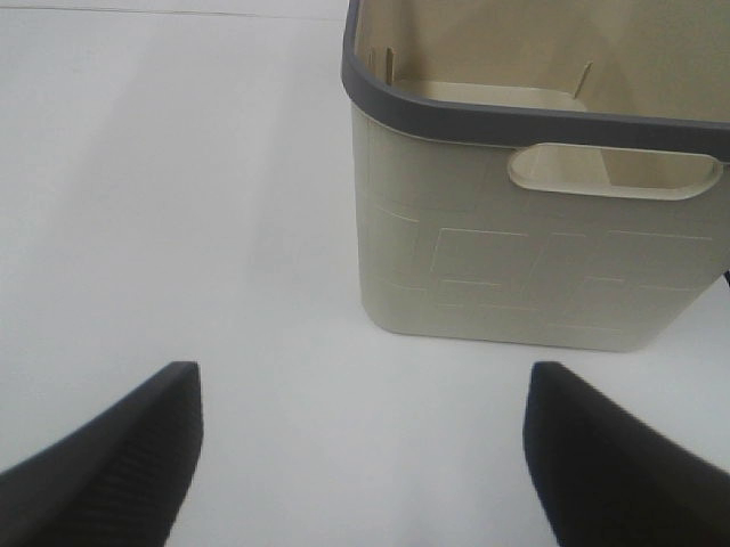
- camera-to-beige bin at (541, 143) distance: 25 centimeters
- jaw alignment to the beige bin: 8 centimeters right, then 3 centimeters up
